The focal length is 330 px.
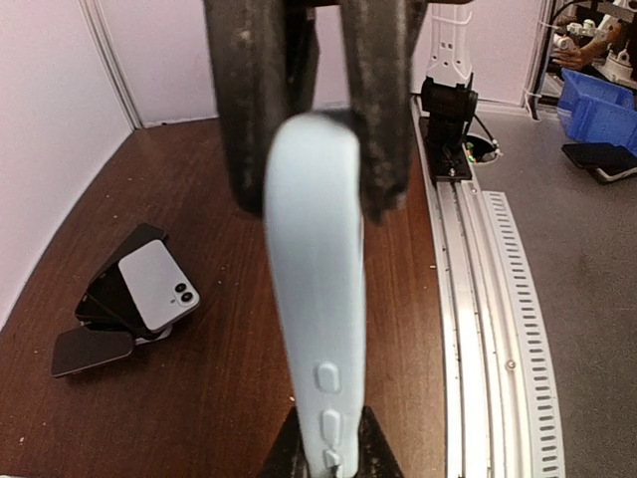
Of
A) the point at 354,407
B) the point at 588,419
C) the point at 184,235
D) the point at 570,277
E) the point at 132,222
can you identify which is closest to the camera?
the point at 354,407

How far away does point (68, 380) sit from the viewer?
33.2 cm

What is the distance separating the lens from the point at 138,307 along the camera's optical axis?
343mm

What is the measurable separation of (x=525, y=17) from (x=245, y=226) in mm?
695

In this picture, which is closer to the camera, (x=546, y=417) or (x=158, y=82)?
(x=546, y=417)

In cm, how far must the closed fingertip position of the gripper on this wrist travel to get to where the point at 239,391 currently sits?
26.9

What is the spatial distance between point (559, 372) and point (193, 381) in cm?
40.9

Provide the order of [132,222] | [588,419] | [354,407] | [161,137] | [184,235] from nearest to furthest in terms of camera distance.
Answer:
[354,407] < [588,419] < [184,235] < [132,222] < [161,137]

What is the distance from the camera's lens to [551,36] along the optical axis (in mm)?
497

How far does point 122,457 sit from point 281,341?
0.234 metres

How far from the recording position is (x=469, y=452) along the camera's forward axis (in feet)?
0.858

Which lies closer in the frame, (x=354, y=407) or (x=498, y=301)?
(x=354, y=407)

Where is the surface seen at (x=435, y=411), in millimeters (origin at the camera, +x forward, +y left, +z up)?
(294, -107, -160)

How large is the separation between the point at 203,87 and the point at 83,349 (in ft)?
2.140

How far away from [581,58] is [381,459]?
139.5cm

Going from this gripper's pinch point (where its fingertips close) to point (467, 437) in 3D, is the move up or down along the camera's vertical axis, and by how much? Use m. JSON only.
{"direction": "down", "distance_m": 0.130}

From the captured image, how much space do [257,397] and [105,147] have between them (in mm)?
735

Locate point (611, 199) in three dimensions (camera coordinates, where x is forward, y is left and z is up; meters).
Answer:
(0.448, -0.512, 0.090)

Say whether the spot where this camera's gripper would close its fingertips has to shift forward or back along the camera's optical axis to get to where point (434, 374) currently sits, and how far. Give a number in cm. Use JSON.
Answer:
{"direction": "forward", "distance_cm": 22.5}

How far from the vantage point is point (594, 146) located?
1.679 feet

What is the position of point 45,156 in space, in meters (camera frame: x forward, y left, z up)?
(0.507, 0.586, 0.193)

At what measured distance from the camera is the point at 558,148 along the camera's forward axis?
54.6cm

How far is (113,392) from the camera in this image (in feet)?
1.065

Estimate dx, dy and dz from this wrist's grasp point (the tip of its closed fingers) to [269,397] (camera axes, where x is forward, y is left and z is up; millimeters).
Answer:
(226, 61, -99)

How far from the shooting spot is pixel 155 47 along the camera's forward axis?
637 mm

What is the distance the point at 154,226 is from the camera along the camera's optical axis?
0.490 meters

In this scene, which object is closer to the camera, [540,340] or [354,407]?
[354,407]
